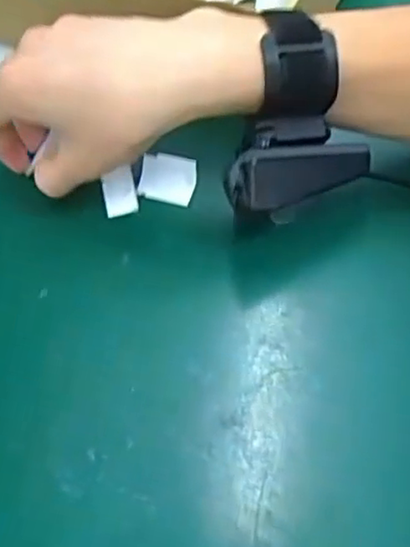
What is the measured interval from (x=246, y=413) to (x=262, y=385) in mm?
15

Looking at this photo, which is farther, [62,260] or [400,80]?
[62,260]

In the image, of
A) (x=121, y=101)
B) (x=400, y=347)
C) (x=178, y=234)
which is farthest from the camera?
(x=178, y=234)

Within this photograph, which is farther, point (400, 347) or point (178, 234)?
point (178, 234)

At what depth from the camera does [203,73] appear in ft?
0.942

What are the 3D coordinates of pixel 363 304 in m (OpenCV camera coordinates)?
(0.080, 0.015, 0.340)

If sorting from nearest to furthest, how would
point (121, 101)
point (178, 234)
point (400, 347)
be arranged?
point (121, 101), point (400, 347), point (178, 234)

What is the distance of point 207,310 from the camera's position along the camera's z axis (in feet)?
1.104

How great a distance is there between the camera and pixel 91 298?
0.343 metres

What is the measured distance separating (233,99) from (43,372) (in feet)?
0.538

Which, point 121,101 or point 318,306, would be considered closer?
point 121,101

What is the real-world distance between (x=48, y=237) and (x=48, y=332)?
0.061m

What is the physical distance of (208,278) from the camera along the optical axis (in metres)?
0.347

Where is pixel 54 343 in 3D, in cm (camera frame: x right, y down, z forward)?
(-7.8, 3.6, 33.4)

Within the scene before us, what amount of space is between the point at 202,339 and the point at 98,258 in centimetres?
7.5

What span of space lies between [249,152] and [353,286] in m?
0.092

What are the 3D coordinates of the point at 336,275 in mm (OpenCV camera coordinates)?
(69, 1, 349)

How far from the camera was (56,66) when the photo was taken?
299 millimetres

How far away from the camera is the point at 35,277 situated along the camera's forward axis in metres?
0.349

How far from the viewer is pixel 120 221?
14.49 inches

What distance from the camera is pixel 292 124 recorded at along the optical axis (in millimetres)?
316

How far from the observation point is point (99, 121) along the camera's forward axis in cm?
30.2

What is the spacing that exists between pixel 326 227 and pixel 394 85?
0.269 feet
